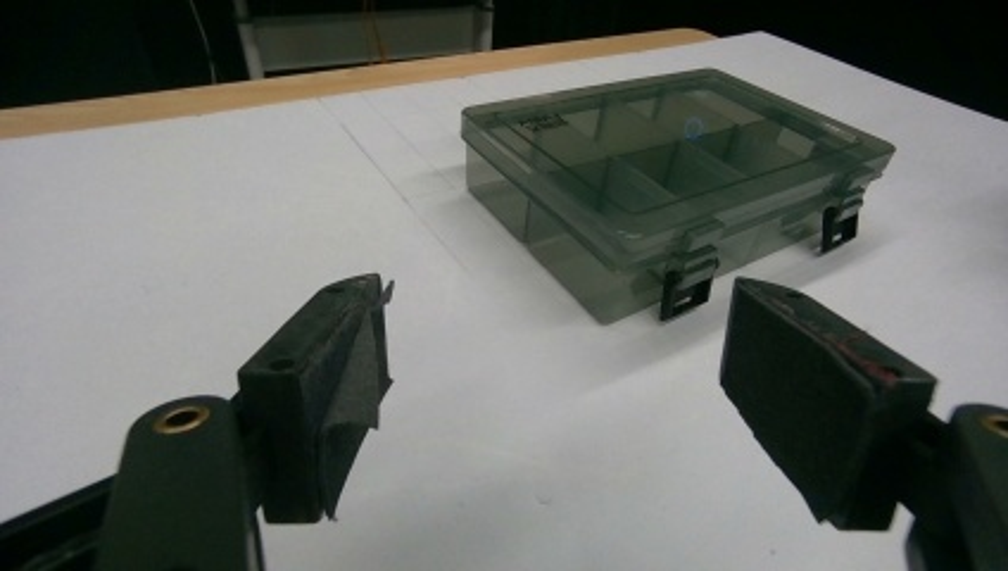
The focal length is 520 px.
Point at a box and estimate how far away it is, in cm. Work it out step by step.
Location: (666, 136)
Edges: (502, 222), (887, 161)
Size in the image = sqrt((887 - 502)^2 + (222 - 161)^2) = 390 px
Real size ≈ 20.8 cm
Depth = focal length * real size / size in the image = 520 * 20.8 / 390 = 27.7 cm
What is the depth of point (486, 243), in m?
0.263
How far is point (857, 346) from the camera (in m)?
0.073
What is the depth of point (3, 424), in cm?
16.8
